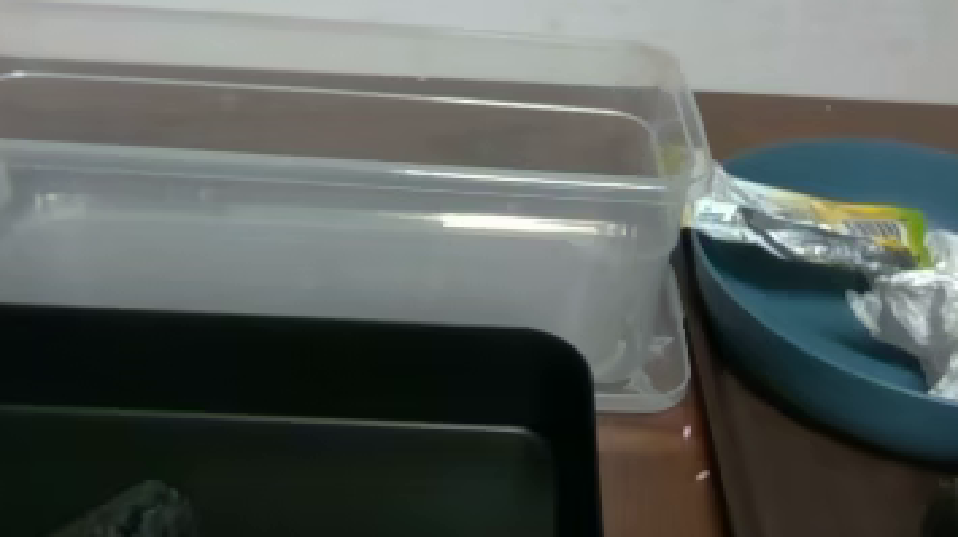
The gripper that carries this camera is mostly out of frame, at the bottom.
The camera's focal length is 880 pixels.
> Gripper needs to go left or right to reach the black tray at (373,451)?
Easy: left.
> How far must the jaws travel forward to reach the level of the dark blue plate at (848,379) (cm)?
That'd be 17.6cm.
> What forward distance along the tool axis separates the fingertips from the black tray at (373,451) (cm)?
The black tray at (373,451) is 17.4cm ahead.
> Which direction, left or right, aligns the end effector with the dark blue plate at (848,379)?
Right, as far as I can tell.
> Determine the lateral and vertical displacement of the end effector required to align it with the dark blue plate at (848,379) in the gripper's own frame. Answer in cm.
Shift 10.1cm right and 11.2cm down.
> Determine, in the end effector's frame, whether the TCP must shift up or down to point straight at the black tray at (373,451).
The gripper should go down.
